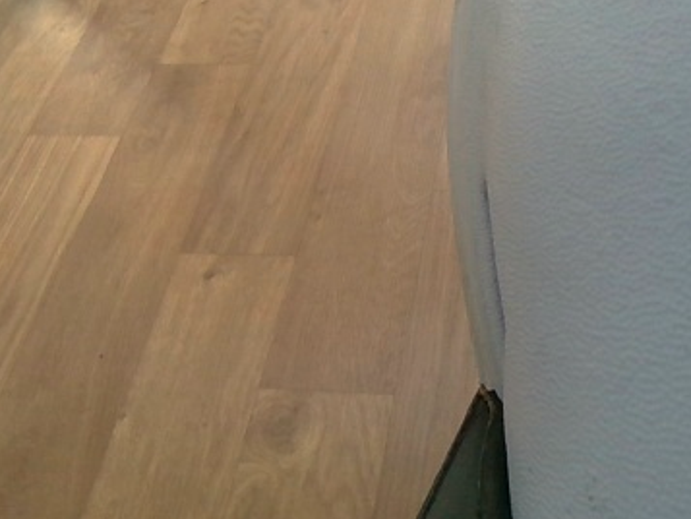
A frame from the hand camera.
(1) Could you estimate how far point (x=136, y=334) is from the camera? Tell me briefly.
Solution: Looks like 72.4 cm.
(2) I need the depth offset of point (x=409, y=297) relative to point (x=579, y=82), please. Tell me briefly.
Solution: It's 59.6 cm deeper.
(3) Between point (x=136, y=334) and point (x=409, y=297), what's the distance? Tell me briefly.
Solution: Around 25.1 cm.
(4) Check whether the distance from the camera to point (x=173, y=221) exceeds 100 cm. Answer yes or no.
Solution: no
